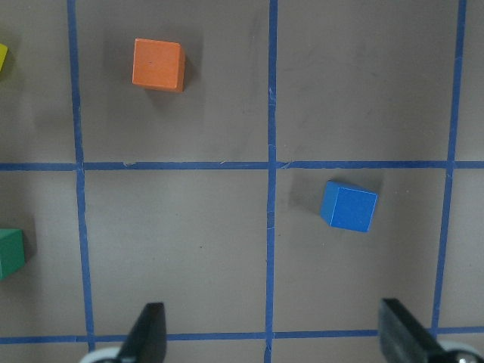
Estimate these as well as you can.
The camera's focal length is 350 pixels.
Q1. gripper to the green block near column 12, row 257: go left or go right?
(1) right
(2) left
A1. (2) left

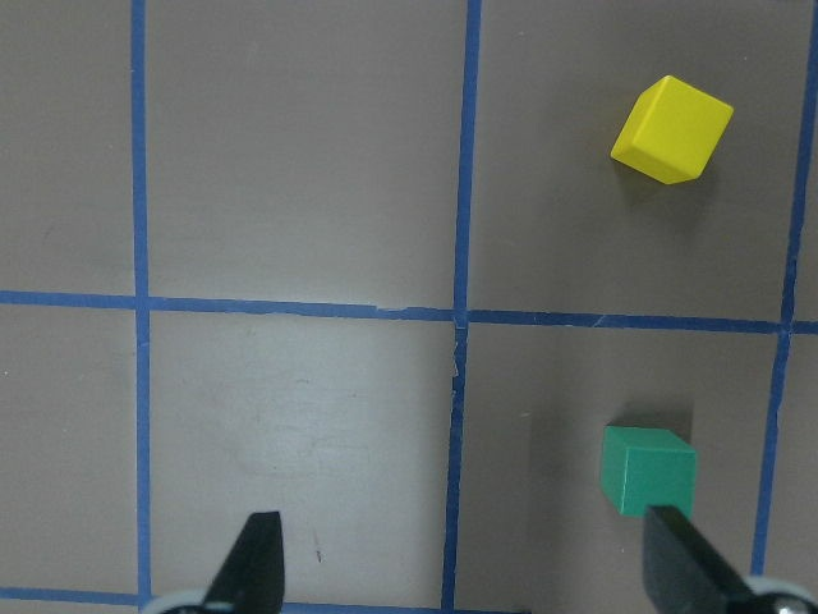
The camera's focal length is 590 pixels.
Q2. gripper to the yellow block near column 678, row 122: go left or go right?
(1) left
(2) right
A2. (2) right

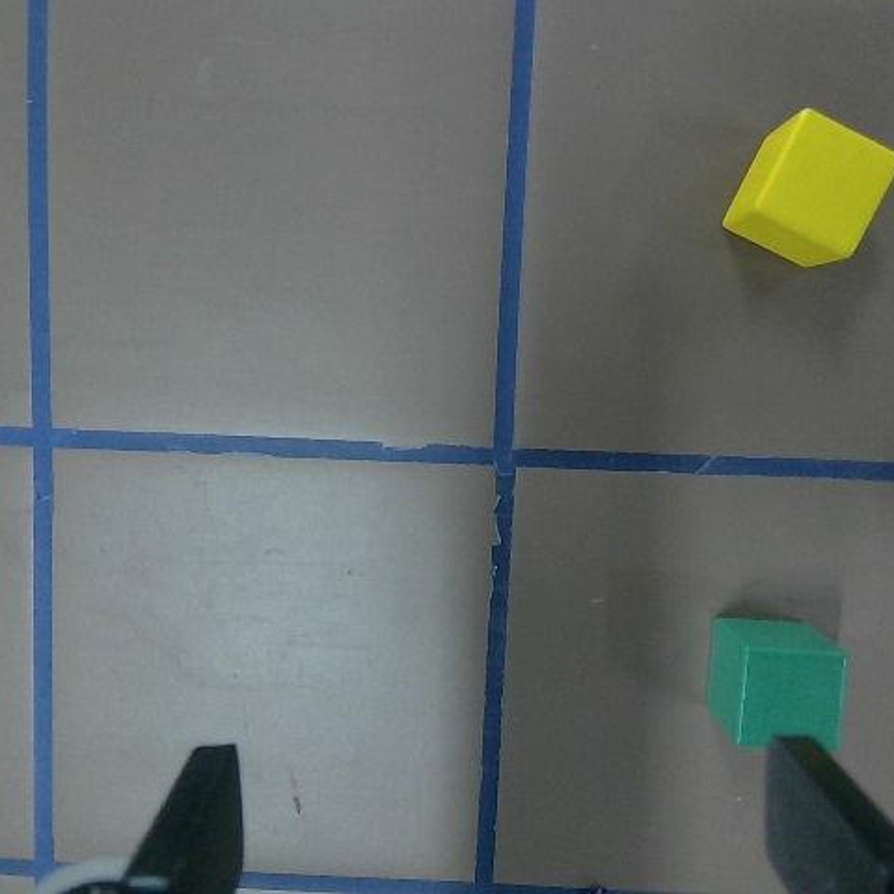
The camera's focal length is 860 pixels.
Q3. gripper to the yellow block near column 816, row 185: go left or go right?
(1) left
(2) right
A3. (2) right

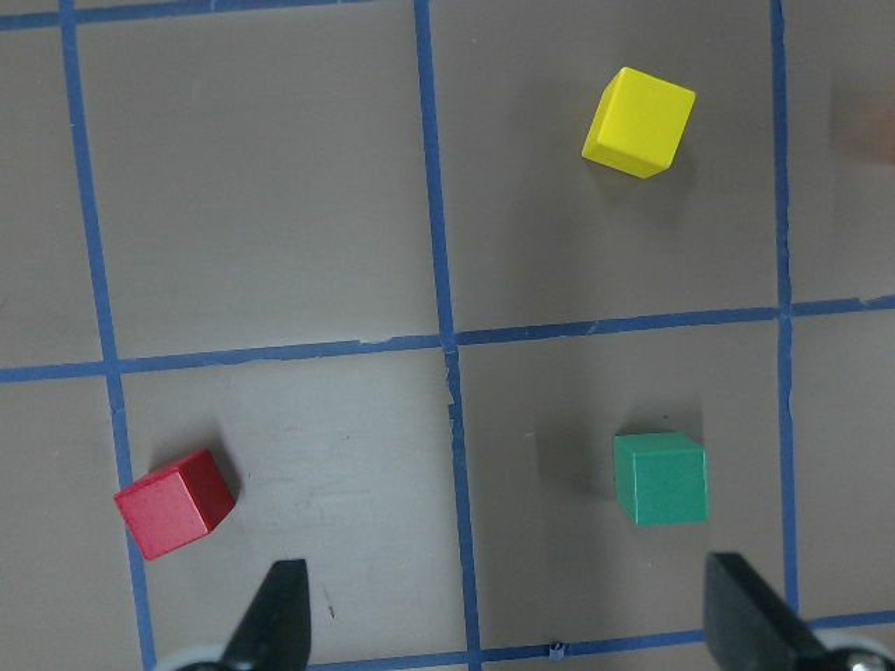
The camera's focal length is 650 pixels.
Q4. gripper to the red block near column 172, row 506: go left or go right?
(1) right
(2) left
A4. (2) left

